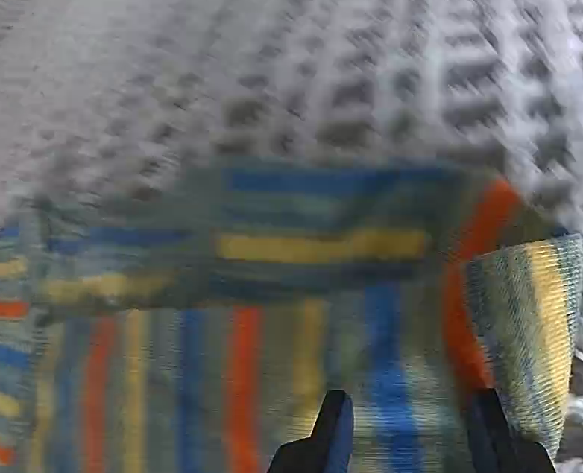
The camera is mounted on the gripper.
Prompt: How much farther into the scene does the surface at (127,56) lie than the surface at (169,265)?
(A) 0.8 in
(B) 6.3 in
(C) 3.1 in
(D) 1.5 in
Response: (B) 6.3 in

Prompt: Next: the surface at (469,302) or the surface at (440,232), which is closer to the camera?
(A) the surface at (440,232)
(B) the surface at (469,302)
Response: (B) the surface at (469,302)

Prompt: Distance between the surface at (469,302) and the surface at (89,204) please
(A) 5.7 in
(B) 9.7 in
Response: (B) 9.7 in

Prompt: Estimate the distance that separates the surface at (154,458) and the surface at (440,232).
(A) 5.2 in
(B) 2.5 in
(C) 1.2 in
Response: (A) 5.2 in

